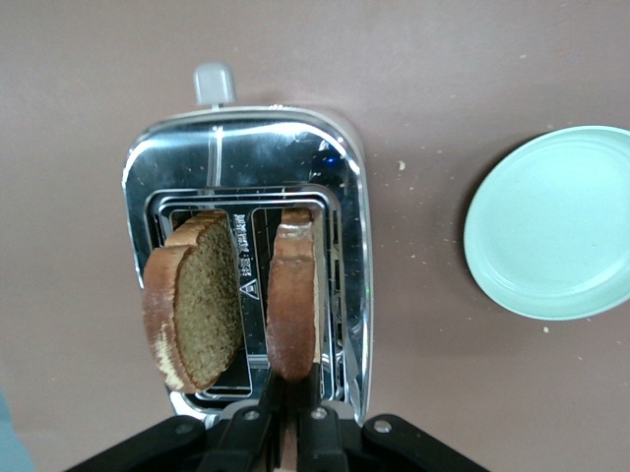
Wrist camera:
Say which is more distant from the camera: the pale mint-green plate at [551, 236] or the slice at [293, 294]. Answer: the pale mint-green plate
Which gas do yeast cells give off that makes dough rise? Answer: Carbon dioxide.
Depth of point [469, 376] from the viewer? Answer: 0.464 m
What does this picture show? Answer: A robot gripper is at a shiny toaster holding two pieces of bread, with a pale green plate beside it on a brownish surface.
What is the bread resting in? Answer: The slots of a toaster.
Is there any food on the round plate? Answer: No, it's empty.
camera to point [295, 179] distance pls Answer: 0.217 m
